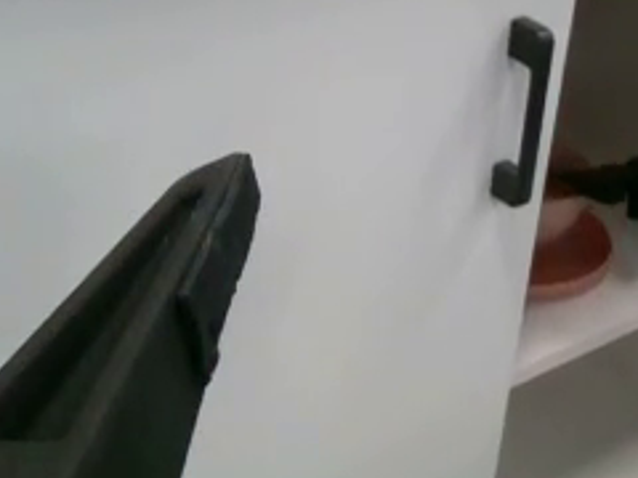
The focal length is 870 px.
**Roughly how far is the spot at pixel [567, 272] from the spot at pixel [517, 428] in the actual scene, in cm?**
30.0 centimetres

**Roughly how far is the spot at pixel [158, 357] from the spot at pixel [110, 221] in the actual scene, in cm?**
26.1 centimetres

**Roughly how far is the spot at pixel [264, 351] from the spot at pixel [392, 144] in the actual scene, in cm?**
11.3 centimetres

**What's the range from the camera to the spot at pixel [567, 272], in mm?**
673 millimetres

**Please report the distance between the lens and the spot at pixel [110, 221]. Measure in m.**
0.358 metres

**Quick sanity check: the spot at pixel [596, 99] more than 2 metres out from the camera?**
no

